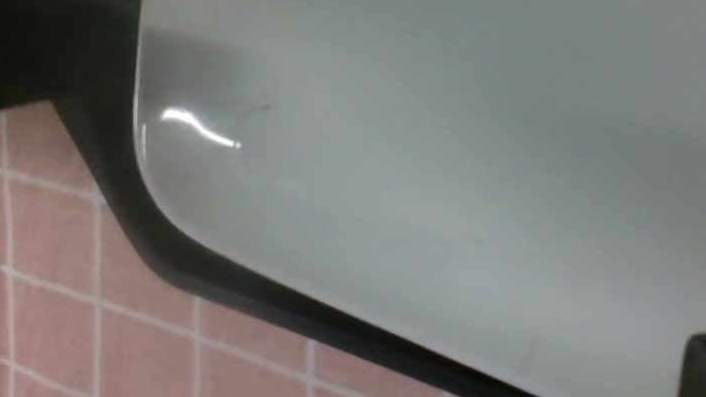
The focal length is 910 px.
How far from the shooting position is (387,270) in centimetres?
26.3

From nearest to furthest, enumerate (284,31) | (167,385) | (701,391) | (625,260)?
1. (701,391)
2. (625,260)
3. (284,31)
4. (167,385)

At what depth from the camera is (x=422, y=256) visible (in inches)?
10.05

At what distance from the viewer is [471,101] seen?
23.6cm

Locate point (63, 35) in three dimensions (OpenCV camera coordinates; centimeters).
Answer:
(-8.5, -4.9, 27.5)

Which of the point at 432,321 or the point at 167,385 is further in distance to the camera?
the point at 167,385

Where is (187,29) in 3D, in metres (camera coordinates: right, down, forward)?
(-0.051, -0.053, 0.286)

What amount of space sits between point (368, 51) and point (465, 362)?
9.1 centimetres

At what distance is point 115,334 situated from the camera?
34.3 centimetres

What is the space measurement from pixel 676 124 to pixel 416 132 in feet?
0.23

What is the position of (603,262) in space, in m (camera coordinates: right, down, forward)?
(0.063, 0.016, 0.225)

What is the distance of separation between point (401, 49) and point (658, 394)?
111 millimetres

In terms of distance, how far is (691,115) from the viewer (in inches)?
8.04

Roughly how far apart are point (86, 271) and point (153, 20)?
0.10 metres

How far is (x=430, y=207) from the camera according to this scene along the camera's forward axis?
0.820 feet

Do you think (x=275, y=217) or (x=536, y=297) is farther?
(x=275, y=217)

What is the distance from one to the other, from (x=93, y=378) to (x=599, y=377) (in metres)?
0.20

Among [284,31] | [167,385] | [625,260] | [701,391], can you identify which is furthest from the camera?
[167,385]

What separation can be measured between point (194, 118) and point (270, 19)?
46mm

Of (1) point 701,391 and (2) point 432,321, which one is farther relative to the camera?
(2) point 432,321

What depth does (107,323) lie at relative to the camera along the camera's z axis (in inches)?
13.54

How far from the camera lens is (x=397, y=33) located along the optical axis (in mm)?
243

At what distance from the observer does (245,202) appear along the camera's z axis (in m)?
0.29
